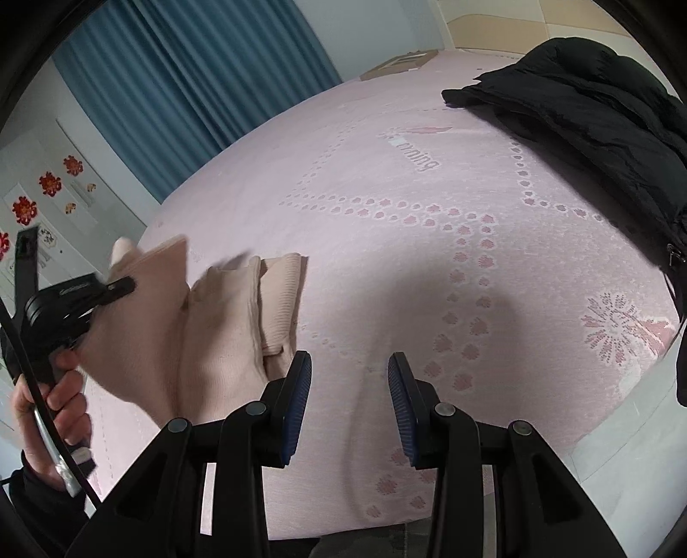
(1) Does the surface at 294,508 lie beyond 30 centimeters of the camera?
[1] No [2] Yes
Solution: 1
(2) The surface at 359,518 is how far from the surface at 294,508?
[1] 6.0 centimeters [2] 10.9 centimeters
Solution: 1
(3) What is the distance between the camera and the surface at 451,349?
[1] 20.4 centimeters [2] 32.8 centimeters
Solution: 1
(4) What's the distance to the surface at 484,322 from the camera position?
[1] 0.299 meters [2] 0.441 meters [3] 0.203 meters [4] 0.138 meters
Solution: 3
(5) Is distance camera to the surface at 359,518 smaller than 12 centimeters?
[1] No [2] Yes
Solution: 1
